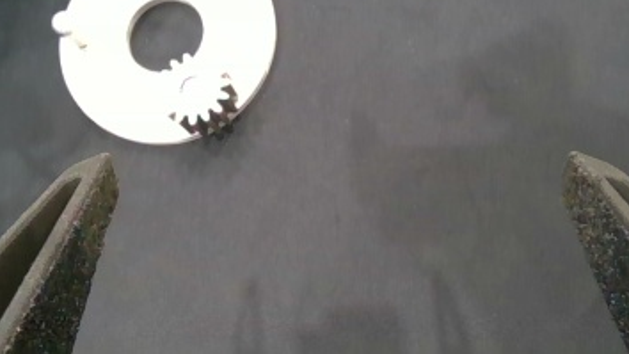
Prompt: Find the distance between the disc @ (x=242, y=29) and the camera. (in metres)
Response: Around 0.351 m.

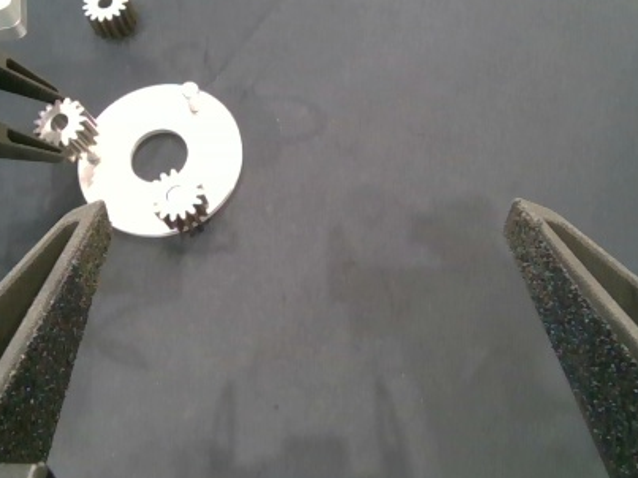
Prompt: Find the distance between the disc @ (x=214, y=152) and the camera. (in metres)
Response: Around 0.412 m.

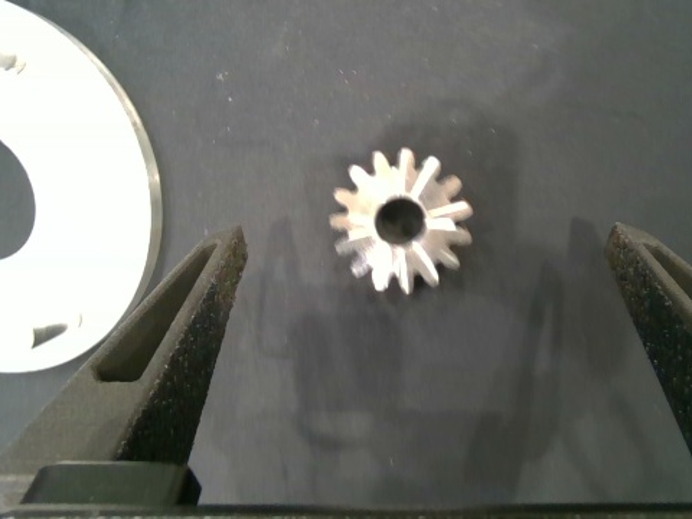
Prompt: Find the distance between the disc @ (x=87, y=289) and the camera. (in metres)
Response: Around 0.180 m.

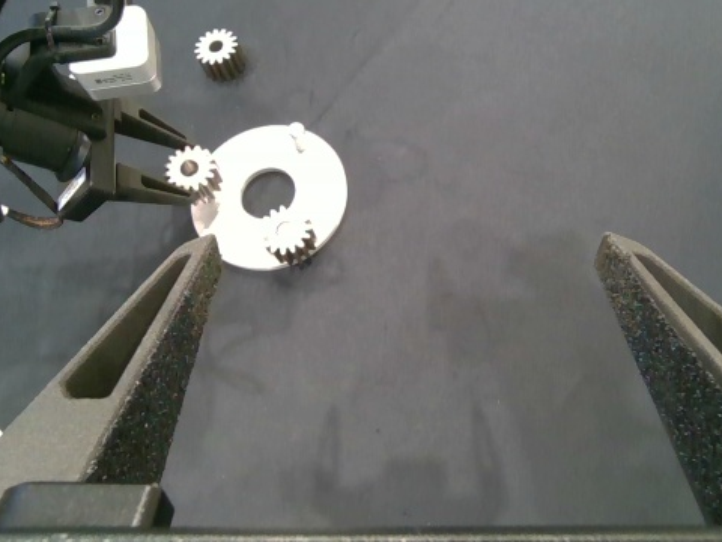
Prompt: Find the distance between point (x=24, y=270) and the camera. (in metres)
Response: Around 0.437 m.

